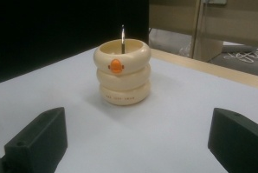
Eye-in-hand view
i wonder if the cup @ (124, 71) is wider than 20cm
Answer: No
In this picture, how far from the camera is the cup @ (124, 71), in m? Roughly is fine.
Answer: 0.31
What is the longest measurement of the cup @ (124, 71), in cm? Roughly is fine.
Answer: 14
